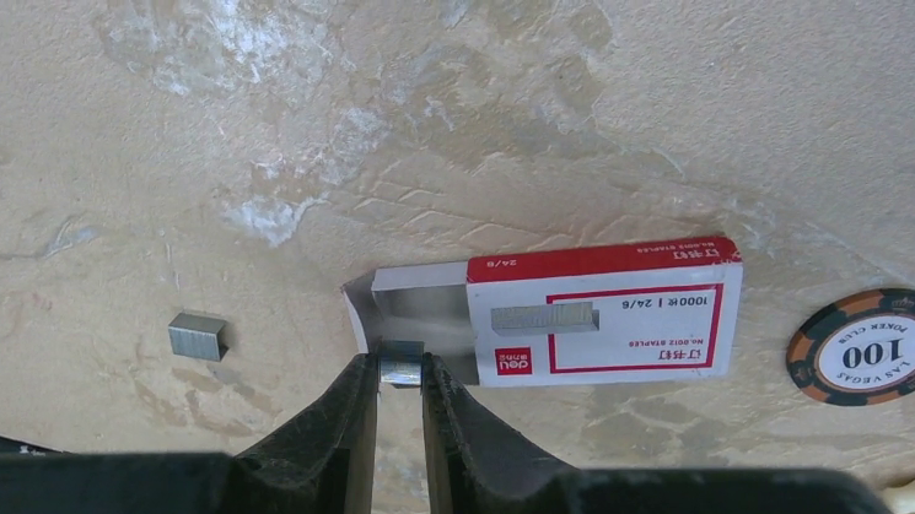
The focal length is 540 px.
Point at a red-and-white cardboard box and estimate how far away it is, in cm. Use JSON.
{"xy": [617, 313], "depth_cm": 14.1}
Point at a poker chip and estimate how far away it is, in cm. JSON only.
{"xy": [851, 349], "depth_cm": 14.8}
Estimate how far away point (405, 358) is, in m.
0.149
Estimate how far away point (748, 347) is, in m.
0.157
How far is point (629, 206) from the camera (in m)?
0.139
